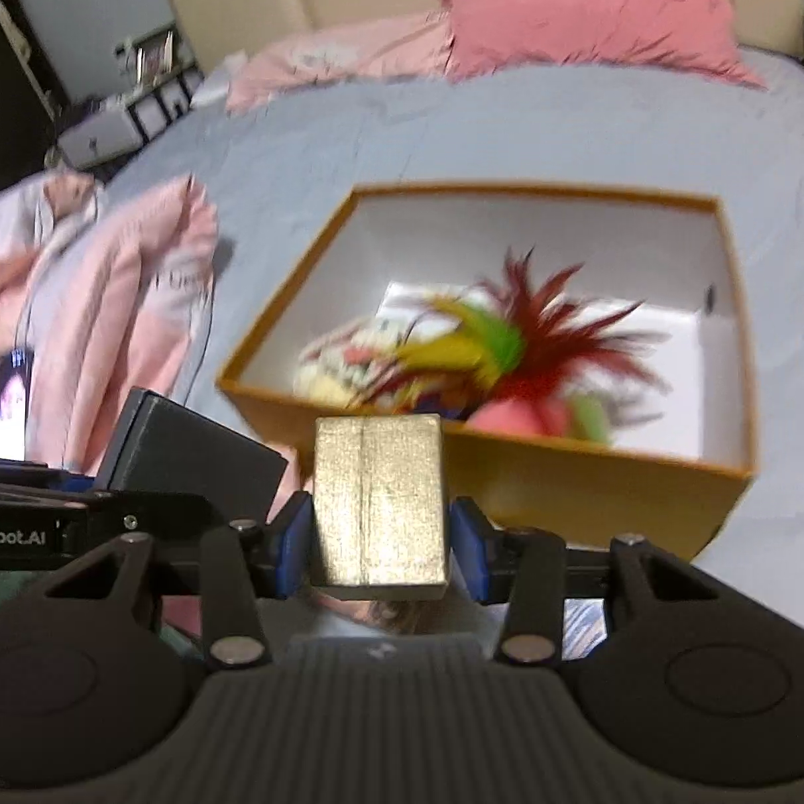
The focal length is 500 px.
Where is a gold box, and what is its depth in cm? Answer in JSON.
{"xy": [380, 500], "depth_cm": 13.5}
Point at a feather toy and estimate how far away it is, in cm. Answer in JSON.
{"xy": [525, 347], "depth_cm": 29.3}
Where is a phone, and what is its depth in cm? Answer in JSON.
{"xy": [2, 407], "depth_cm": 38.1}
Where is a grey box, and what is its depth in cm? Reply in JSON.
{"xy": [194, 453], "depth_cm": 19.4}
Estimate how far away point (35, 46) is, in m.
1.35
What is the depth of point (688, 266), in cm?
32.1
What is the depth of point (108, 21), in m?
1.28
